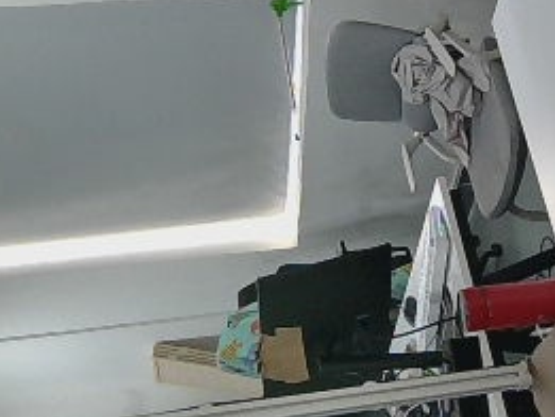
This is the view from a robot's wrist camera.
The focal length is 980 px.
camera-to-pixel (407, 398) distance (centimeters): 146
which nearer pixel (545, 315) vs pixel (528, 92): pixel (545, 315)
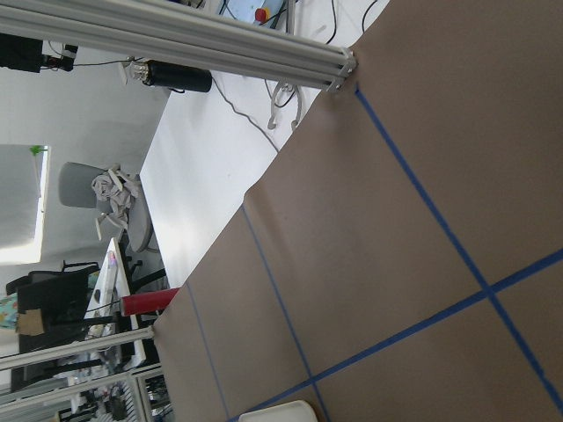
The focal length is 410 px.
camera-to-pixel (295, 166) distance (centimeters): 76
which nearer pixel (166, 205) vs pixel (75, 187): pixel (166, 205)
